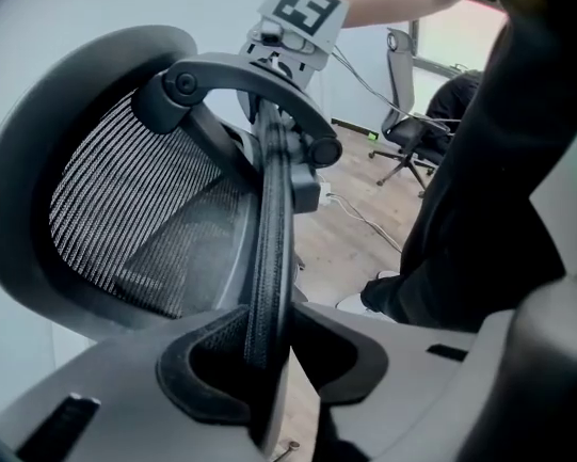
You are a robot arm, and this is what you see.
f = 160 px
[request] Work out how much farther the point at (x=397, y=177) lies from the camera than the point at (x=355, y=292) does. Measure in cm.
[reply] 44.3
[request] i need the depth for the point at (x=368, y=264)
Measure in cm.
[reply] 111.2
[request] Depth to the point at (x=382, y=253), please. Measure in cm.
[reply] 113.7
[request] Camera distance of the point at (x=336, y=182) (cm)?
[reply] 152.5
